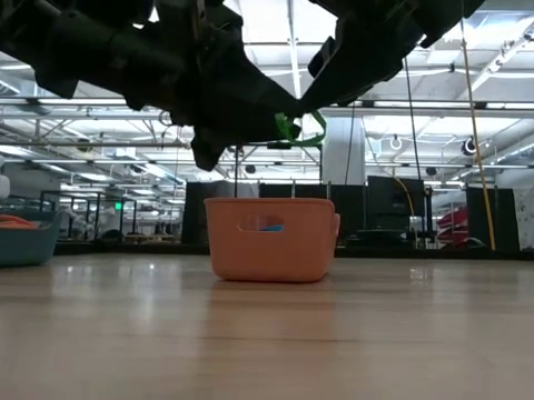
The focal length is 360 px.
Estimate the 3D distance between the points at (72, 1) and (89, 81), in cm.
6.4
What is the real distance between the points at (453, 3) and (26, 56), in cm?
34.1
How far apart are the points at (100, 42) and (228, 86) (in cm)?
10.9
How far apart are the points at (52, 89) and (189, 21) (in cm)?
14.7
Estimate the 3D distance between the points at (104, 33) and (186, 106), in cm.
7.8
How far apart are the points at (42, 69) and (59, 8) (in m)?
0.08
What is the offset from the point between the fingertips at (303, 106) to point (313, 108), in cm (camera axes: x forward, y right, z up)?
-0.2, 0.8, -0.2
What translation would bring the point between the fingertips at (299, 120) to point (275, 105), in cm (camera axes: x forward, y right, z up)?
-2.4, -1.8, 0.7
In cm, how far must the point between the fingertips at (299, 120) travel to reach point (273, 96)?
3.3
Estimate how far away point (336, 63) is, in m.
0.30
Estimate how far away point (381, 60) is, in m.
0.29
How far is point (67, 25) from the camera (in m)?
0.28
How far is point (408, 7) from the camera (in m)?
0.25
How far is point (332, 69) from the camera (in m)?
0.30
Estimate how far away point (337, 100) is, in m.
0.32
